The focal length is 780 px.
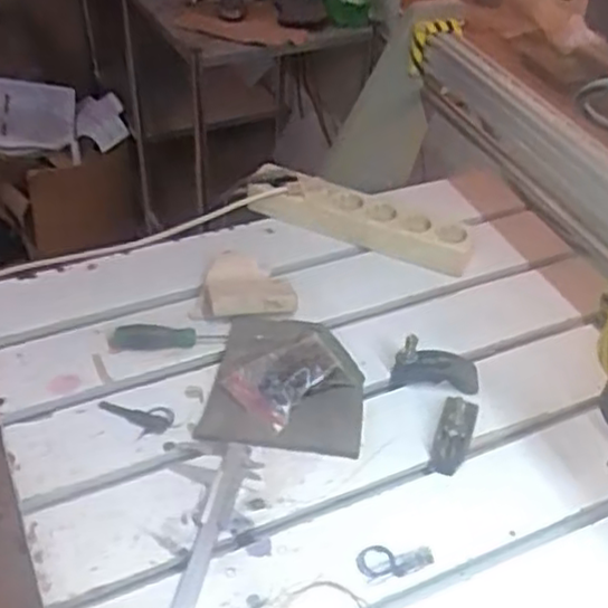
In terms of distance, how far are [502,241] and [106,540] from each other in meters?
0.585

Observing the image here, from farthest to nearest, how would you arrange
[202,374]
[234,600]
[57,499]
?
[202,374] → [57,499] → [234,600]

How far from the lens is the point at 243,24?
4.729 feet

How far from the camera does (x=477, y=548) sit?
2.173 ft

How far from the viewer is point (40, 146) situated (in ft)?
5.935

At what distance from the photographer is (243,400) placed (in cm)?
74.2

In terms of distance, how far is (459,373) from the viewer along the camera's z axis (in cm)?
79.2

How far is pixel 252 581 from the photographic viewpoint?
2.080 feet

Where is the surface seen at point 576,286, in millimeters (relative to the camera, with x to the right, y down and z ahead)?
(330, -21, 927)

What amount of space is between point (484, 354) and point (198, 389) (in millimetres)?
305

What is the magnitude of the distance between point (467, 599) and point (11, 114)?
63.37 inches

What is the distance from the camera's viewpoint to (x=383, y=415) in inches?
30.22

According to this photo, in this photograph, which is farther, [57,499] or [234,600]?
[57,499]

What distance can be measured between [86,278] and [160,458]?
264 millimetres

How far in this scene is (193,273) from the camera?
895 mm

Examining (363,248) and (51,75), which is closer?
(363,248)

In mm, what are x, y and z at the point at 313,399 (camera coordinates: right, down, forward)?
(9, 92, 744)

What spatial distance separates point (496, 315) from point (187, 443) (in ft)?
1.227

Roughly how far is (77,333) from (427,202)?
47.3 centimetres

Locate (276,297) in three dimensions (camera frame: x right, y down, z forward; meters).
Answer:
(-0.029, -0.006, 0.841)

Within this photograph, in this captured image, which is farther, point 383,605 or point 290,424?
point 290,424

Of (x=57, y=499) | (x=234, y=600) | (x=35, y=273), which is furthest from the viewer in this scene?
(x=35, y=273)

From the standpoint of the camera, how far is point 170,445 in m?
0.728
